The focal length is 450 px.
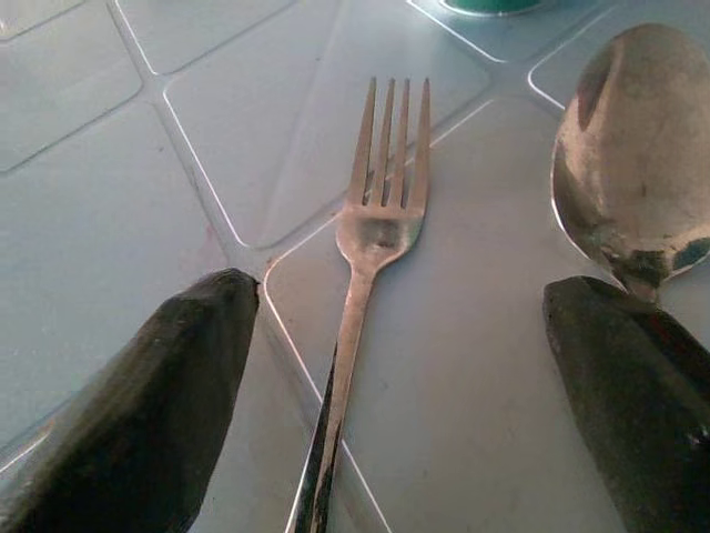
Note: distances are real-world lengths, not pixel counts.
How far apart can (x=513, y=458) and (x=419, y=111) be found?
0.10 metres

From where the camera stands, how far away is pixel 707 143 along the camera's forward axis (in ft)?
0.32

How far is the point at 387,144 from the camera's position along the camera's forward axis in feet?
0.45

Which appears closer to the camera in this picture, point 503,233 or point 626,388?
point 626,388

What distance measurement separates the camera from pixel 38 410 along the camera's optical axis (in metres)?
0.11

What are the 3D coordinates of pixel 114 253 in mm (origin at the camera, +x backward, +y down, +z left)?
(-135, -1, 72)

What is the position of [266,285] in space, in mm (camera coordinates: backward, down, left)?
(-119, 7, 23)

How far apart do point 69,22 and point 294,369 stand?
0.744 feet

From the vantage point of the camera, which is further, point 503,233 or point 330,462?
point 503,233

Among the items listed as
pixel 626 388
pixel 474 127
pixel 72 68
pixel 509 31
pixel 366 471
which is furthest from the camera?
pixel 72 68

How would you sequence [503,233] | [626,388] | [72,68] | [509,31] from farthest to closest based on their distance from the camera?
[72,68]
[509,31]
[503,233]
[626,388]

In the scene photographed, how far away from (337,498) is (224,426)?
2.7 centimetres

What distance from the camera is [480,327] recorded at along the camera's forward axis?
0.339 feet

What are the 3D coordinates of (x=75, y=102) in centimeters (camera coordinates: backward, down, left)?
(-18.3, -6.4, 11.4)

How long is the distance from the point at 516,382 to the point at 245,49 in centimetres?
16.2

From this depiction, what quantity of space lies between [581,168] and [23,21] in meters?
0.28

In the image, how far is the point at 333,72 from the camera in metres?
0.16

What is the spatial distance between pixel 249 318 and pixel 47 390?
0.06 metres

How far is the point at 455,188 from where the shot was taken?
0.410 ft

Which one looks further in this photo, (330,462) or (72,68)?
(72,68)

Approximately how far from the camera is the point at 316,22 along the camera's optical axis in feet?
0.60

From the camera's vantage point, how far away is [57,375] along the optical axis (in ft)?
0.38

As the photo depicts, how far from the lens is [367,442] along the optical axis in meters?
0.09
